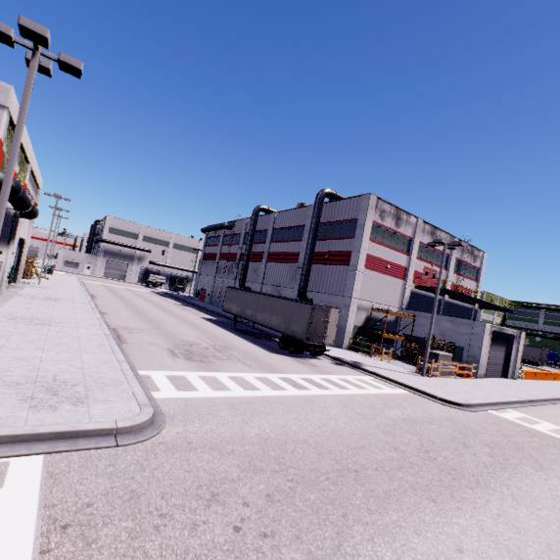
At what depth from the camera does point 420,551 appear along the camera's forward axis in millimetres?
5721

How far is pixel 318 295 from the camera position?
110 ft

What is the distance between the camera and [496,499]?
817cm

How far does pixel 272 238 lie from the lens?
43065mm

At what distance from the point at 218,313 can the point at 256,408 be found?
31374 millimetres

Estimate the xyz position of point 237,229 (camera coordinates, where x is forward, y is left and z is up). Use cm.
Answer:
(5227, 720, 841)

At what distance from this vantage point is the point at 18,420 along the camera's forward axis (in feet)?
21.7

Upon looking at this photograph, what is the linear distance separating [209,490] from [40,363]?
25.9 feet

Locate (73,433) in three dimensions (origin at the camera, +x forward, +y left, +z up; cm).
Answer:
(671, 456, -339)

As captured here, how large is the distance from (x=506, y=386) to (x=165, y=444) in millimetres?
29220

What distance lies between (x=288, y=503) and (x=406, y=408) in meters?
10.4

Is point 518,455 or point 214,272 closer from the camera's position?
point 518,455

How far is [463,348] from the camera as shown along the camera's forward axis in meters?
28.9

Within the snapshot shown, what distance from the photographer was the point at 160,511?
529cm

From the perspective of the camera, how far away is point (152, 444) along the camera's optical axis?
7270mm

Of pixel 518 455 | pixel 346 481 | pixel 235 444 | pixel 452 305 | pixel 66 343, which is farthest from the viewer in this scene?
pixel 452 305

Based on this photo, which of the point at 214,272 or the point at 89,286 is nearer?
the point at 89,286

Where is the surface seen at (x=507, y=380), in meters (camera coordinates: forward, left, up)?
(30.67, -21.59, -9.57)

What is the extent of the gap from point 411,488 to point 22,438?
8897 mm

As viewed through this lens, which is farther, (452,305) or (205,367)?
(452,305)

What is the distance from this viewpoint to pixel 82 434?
6808 mm

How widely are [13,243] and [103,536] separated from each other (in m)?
26.3

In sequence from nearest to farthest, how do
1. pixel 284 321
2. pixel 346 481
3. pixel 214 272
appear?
pixel 346 481
pixel 284 321
pixel 214 272
